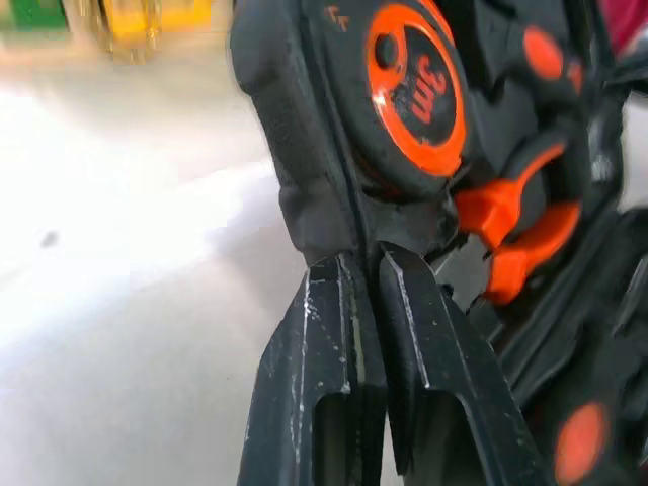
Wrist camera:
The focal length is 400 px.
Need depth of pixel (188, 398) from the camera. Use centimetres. Around 13.5 cm.
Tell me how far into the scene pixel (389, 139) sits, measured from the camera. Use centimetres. Around 9.7 cm.
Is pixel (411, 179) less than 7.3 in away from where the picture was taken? Yes.
